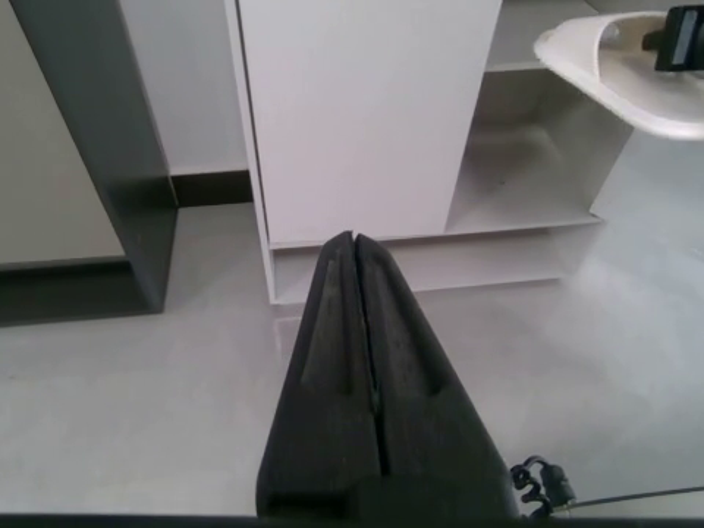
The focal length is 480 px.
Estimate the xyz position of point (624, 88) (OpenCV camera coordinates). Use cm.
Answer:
(18.8, -12.2, 35.4)

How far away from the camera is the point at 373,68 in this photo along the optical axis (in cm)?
46.1

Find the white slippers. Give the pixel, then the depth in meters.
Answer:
(632, 81), 0.357 meters

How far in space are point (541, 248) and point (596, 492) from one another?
351mm

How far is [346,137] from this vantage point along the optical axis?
1.683ft

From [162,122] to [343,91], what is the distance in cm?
38.2

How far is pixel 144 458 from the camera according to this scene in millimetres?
568

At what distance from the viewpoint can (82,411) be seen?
1.966 feet

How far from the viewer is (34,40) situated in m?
0.392

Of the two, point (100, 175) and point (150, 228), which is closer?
point (100, 175)

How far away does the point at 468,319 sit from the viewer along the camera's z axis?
726 mm

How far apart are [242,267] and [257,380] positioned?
7.79 inches

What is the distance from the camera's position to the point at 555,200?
686 millimetres

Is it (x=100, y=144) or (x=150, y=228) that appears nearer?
(x=100, y=144)

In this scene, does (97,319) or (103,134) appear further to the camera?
(97,319)

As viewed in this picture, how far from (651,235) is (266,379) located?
0.680 metres

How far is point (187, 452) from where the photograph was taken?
57.6cm

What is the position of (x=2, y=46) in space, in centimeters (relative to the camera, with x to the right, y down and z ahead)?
(-29.7, -18.5, 39.0)
